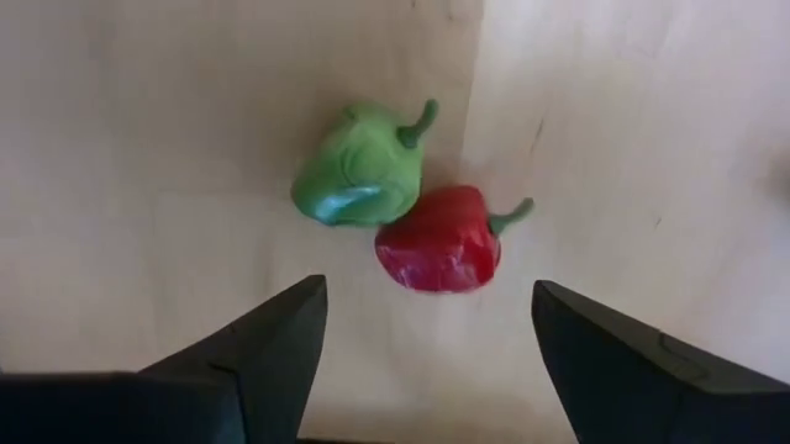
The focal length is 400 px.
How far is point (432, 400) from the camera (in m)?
0.178
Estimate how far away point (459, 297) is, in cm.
14.8
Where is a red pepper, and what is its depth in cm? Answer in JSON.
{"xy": [443, 241], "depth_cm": 11.0}
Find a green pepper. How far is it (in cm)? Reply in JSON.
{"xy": [359, 167], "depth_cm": 9.7}
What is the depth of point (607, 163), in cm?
12.1
